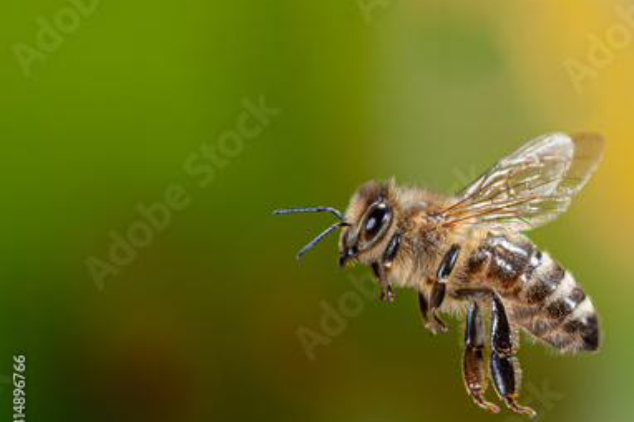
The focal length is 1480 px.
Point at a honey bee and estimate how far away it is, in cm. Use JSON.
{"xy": [480, 256], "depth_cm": 6.7}
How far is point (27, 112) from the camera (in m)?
0.090
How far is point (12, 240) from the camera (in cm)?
9.0
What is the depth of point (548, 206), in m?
0.069
